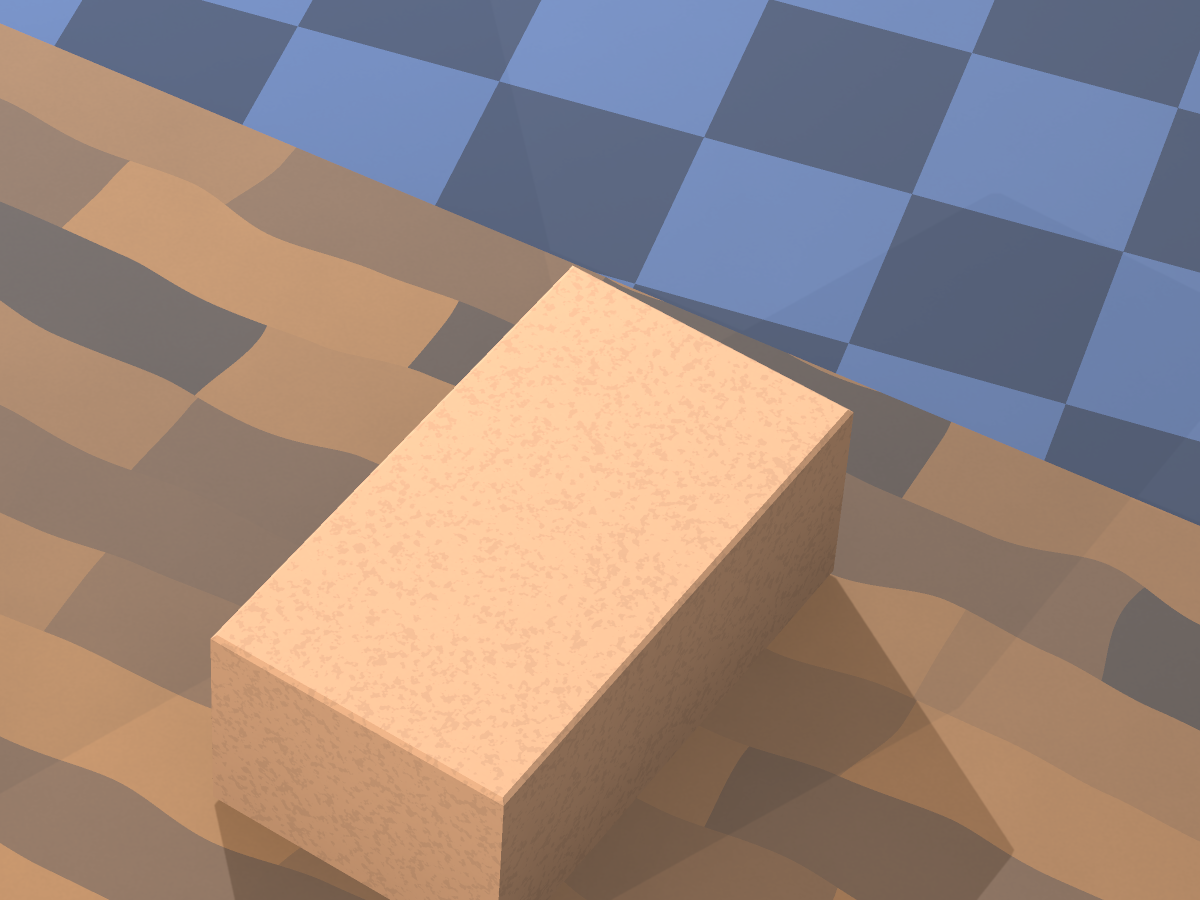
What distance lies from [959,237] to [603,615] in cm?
15.8

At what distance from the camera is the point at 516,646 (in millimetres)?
817

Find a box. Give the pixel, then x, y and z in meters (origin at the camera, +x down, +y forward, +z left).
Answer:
(528,603), at (0.026, 0.824, 0.012)

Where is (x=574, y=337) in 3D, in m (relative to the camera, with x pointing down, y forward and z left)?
(-0.020, 0.865, 0.004)

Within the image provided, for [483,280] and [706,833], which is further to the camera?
[483,280]

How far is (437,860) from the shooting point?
818 millimetres

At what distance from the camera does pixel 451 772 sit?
80.0 centimetres

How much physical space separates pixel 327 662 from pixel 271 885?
4.7 centimetres

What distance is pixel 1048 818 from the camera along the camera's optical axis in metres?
0.85

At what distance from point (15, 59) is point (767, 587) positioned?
0.20 m

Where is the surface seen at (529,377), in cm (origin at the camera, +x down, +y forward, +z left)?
(-1.3, 85.8, 1.2)

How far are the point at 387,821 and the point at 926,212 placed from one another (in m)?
0.20

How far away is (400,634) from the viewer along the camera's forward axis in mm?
818

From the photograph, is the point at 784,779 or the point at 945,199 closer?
the point at 784,779

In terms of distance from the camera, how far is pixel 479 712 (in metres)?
0.81

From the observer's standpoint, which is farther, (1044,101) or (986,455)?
(1044,101)

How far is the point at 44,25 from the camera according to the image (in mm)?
975

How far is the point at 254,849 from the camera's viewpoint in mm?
842
